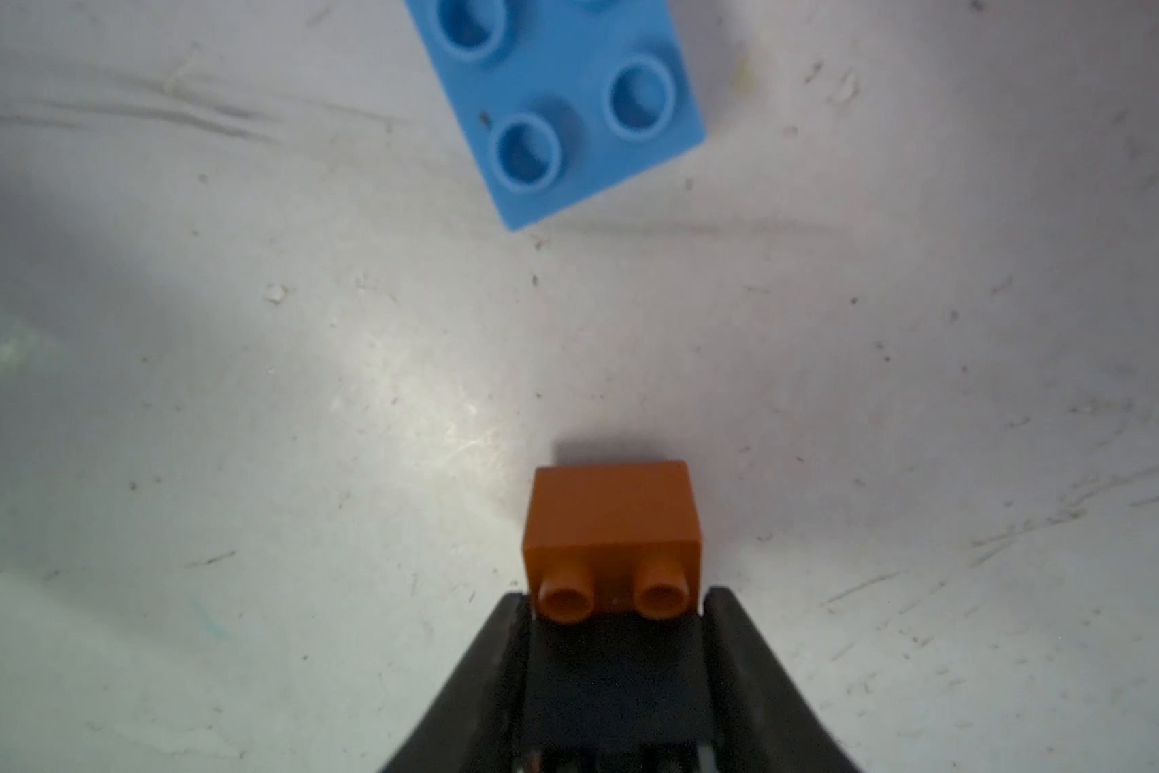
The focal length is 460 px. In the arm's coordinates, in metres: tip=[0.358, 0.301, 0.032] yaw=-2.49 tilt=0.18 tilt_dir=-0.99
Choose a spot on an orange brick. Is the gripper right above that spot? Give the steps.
Orange brick: at (614, 514)
Where the gripper would land: (614, 562)
Error right in the image ≈ -0.001 m
Error up in the image ≈ 0.026 m
Image right, in the arm's axes = (cos(yaw), sin(yaw)) = (cos(-2.49), sin(-2.49)) = (-0.795, -0.606)
Image up, in the arm's axes = (-sin(yaw), cos(yaw)) = (0.606, -0.795)
Move = error right × image right + error up × image up = -0.001 × (-0.795, -0.606) + 0.026 × (0.606, -0.795) = (0.017, -0.020) m
Target = tip + move = (0.358, 0.301) + (0.017, -0.020) = (0.375, 0.281) m
Length of the move = √(0.017² + (-0.020)²) = 0.026 m
Lined up (within 0.02 m)? 0.026 ≥ 0.02, so no
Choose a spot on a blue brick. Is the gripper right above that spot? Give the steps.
Blue brick: at (568, 82)
Where the gripper would land: (614, 562)
Error right in the image ≈ -0.008 m
Error up in the image ≈ 0.090 m
Image right, in the arm's axes = (cos(yaw), sin(yaw)) = (cos(-2.49), sin(-2.49)) = (-0.795, -0.606)
Image up, in the arm's axes = (-sin(yaw), cos(yaw)) = (0.606, -0.795)
Move = error right × image right + error up × image up = -0.008 × (-0.795, -0.606) + 0.090 × (0.606, -0.795) = (0.061, -0.067) m
Target = tip + move = (0.358, 0.301) + (0.061, -0.067) = (0.419, 0.234) m
Length of the move = √(0.061² + (-0.067)²) = 0.091 m
Lined up (within 0.02 m)? 0.091 ≥ 0.02, so no
